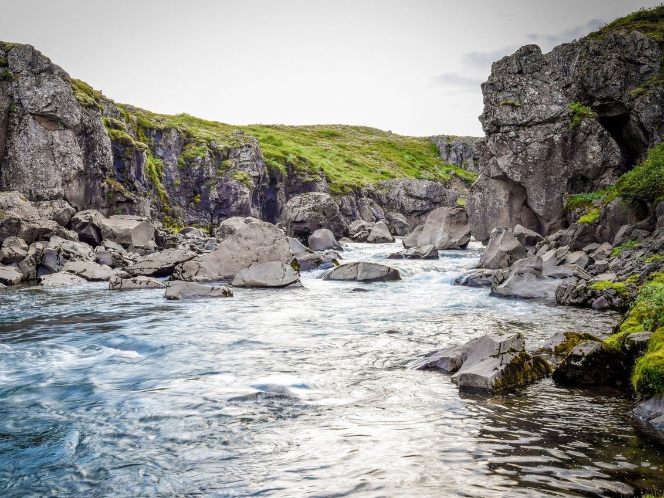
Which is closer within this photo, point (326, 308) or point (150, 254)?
point (326, 308)

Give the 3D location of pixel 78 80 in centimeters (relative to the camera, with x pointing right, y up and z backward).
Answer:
(-2125, 1415, -3885)

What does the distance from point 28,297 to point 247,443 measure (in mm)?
14859

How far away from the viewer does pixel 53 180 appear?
96.4 ft

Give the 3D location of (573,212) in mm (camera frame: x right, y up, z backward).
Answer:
(14559, 2223, -27867)

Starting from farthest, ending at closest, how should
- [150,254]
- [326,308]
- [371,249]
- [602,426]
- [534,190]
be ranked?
[371,249], [534,190], [150,254], [326,308], [602,426]

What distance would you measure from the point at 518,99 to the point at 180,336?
92.3ft

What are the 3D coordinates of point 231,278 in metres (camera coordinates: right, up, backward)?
(-4.56, -1.33, -21.04)

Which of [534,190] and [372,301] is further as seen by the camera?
[534,190]

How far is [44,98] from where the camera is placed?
29960 millimetres

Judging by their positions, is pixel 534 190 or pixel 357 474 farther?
pixel 534 190

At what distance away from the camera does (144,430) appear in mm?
5914

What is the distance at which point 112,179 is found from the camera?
1390 inches

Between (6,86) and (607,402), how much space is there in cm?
3548

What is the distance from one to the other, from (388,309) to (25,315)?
10.9 m

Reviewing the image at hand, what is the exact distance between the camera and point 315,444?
17.6 ft

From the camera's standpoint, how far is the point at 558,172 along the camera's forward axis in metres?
29.6

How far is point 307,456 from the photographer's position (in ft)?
16.7

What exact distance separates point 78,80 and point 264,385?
40.1 m

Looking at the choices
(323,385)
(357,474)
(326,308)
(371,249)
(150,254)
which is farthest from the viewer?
(371,249)

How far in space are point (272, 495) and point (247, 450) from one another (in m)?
1.03

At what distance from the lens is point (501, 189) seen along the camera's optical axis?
33444 millimetres

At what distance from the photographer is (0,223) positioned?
21425 millimetres
